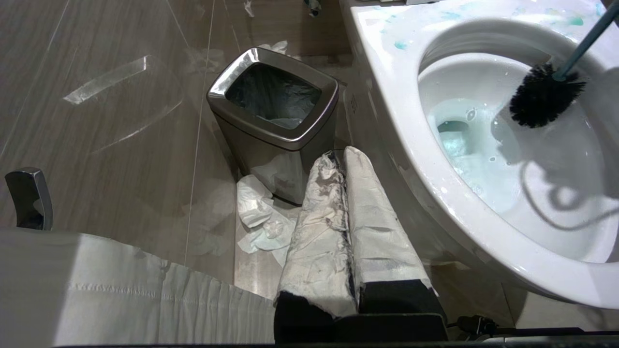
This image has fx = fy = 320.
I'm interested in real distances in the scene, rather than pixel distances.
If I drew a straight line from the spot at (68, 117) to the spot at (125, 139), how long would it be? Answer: That's roughly 82 mm.
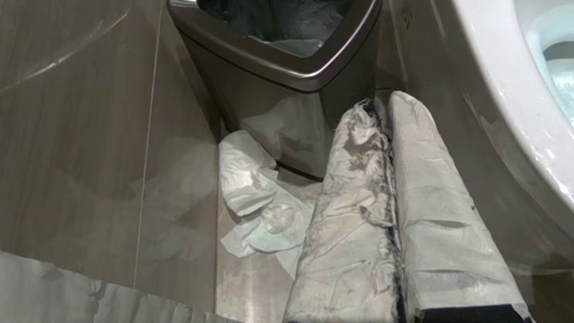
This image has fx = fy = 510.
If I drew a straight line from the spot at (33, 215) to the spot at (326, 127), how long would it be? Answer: That's roughly 375 mm.
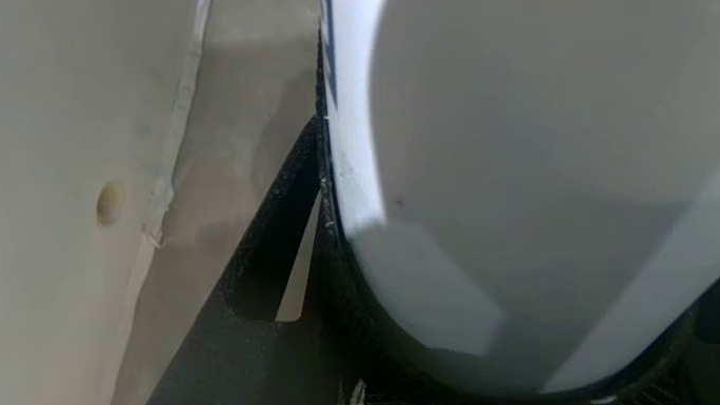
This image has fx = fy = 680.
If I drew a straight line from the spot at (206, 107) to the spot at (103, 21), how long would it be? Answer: That's roughly 58 mm.
